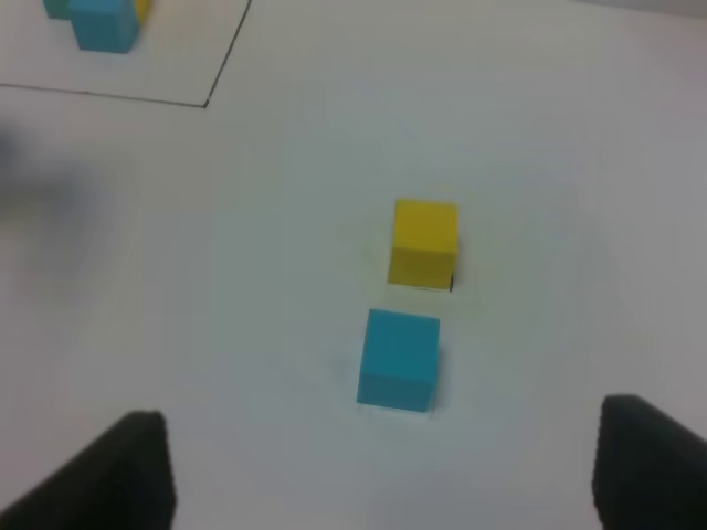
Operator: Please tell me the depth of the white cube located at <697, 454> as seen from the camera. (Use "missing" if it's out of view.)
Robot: missing
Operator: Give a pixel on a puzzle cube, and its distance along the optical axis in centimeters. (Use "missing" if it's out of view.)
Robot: missing
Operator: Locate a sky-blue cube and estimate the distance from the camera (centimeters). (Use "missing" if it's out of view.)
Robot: <399, 359>, 36 centimeters
